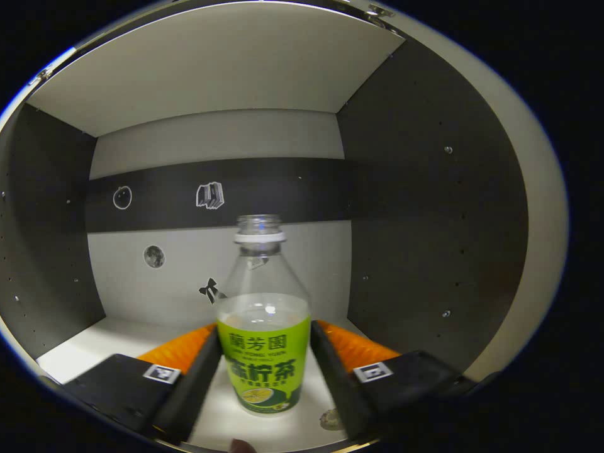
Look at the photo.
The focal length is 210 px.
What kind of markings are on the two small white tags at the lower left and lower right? Black-and-white square marker patterns
How far is the green-labelled bottle located at (263,326) from the surface at (145,274)? 280 mm
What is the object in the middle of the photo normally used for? It is a bottle, normally used for holding a drink.
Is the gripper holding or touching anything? Yes, its jaws appear to be closed around a clear plastic bottle with a green label.
